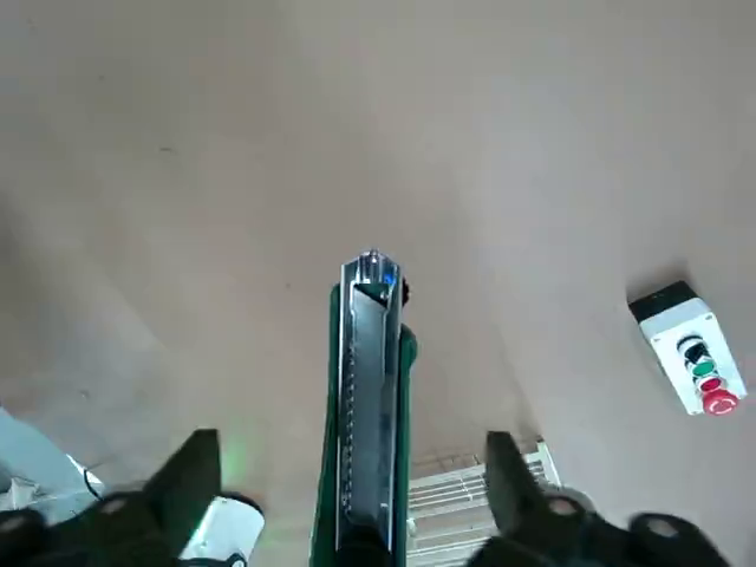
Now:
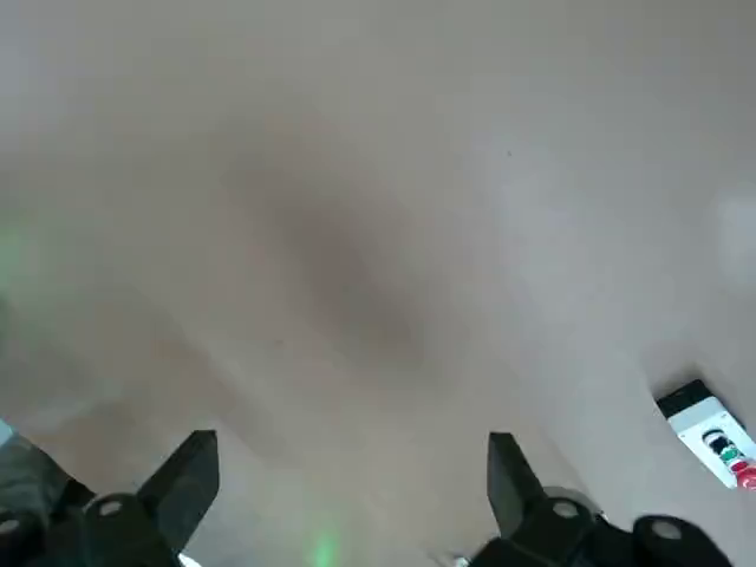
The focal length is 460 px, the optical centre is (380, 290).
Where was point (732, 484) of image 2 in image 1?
[696, 410]
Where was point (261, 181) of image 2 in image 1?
out of view
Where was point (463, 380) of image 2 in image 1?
[405, 243]
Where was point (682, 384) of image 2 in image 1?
[663, 285]
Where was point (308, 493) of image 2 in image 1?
[204, 377]
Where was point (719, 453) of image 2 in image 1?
[695, 362]
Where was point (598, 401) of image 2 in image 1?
[562, 294]
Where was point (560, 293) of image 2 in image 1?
[542, 129]
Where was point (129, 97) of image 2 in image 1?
out of view
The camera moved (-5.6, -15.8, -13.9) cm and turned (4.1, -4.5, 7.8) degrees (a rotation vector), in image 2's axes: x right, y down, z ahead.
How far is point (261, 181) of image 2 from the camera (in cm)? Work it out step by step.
Match in image 1: out of view, so can't triangulate
Estimated depth ~ 52.9 cm
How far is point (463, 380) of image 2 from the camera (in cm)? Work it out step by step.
Match in image 1: (405, 243)
Lens distortion: small
With the camera's turn undone = (405, 243) rotated by (-4.1, 4.5, -7.8) degrees = (437, 270)
Parallax in y = 270 - 380 = -110 px
Pixels from centre = 270 - 290 = -20 px
Depth = (focal length * move down - pixels from centre * move ahead) / parallax = (460 * (-15.8) - (-20) * (-13.9)) / (-110) = (-7268 - 278) / (-110) = -7546 / (-110) = 68.6 cm
